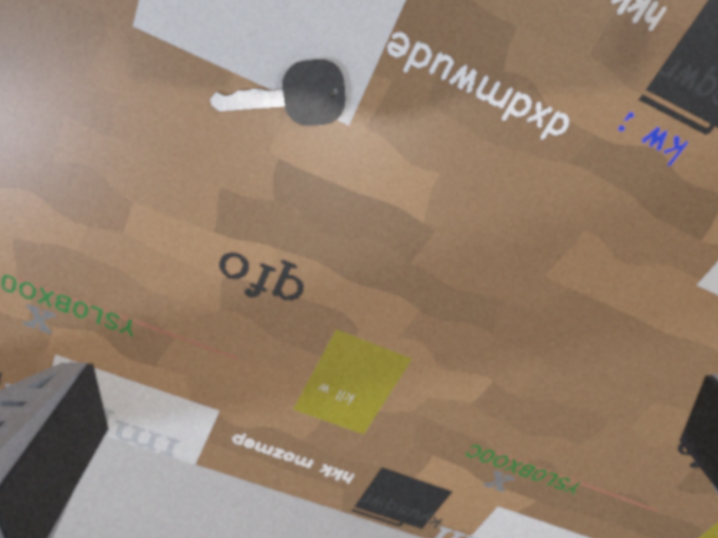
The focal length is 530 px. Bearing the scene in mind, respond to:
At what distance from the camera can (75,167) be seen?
0.827ft

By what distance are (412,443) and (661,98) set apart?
0.234 meters

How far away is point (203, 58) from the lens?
0.231 m

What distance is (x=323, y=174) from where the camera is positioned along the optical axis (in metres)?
0.257

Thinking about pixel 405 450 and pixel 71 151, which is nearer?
pixel 71 151

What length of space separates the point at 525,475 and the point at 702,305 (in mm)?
151

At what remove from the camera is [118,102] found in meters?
0.239

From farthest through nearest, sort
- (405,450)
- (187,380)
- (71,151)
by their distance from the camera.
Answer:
(405,450), (187,380), (71,151)

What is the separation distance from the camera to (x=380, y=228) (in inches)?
10.65

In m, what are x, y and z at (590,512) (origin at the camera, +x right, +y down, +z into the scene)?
(0.159, 0.168, 0.372)

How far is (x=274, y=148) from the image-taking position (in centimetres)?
25.0

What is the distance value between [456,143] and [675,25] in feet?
0.325

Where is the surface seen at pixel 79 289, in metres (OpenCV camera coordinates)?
(-0.154, 0.011, 0.284)

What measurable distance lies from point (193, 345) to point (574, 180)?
222 millimetres

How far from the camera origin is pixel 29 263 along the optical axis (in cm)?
27.6

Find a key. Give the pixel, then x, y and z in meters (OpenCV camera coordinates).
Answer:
[297,94], at (-0.028, -0.078, 0.236)

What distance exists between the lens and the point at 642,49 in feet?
0.771
